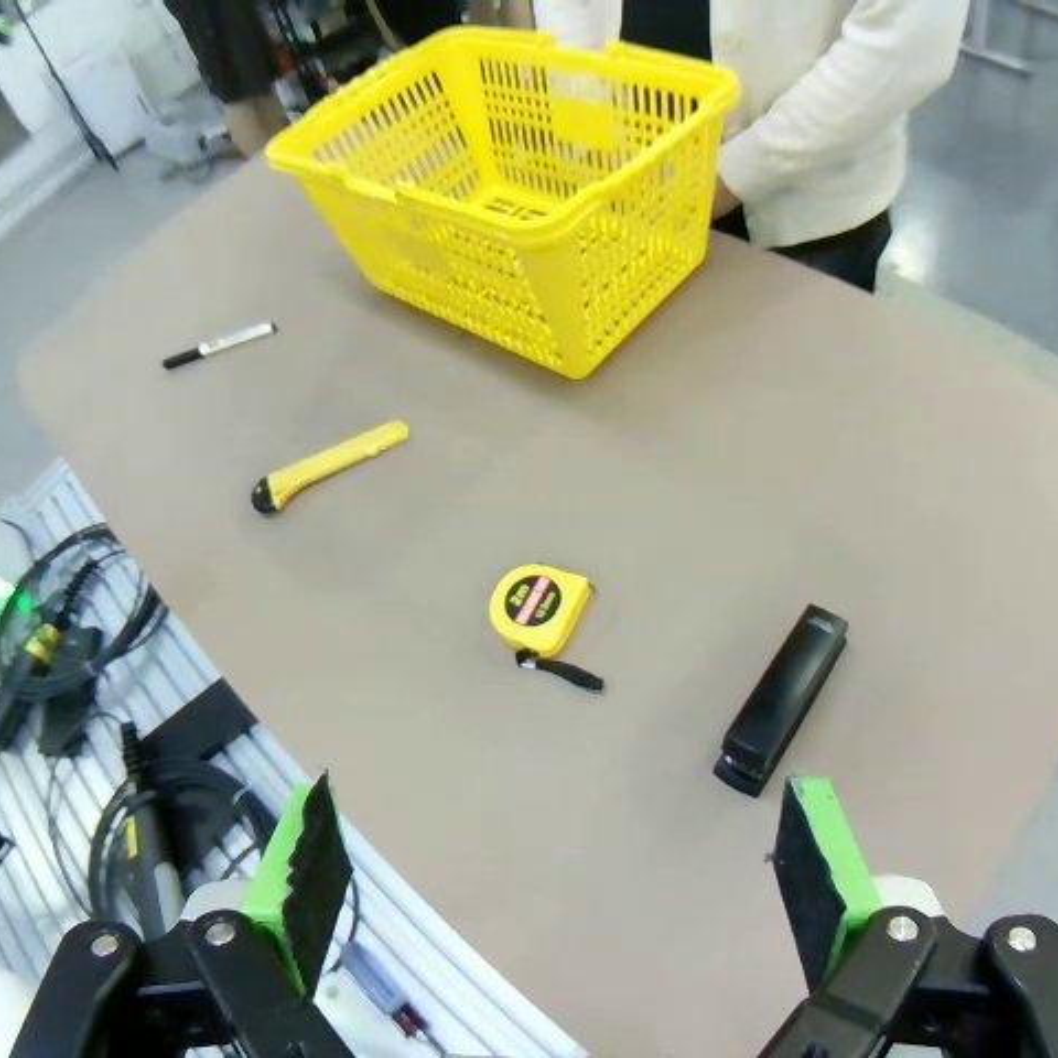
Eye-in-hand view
Before I go further, how long is the stapler? About 0.119 m.
